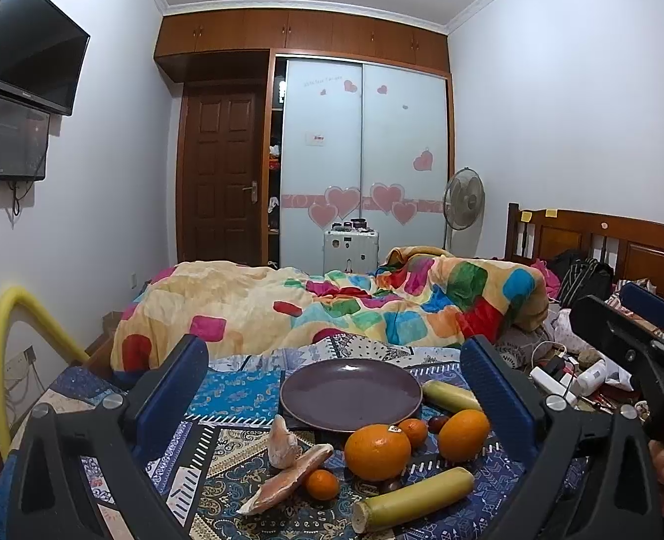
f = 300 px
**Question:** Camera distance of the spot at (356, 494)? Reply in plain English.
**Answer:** In camera coordinates, the spot at (356, 494) has a depth of 23.5 cm.

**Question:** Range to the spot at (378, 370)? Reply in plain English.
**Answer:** In camera coordinates, the spot at (378, 370) has a depth of 46.6 cm.

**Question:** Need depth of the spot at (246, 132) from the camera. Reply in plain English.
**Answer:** The photo places the spot at (246, 132) at a depth of 254.6 cm.

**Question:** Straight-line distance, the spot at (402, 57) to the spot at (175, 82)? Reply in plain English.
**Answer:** The segment joining the spot at (402, 57) and the spot at (175, 82) has a length of 216.0 cm.

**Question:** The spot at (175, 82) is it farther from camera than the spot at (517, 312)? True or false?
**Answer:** true

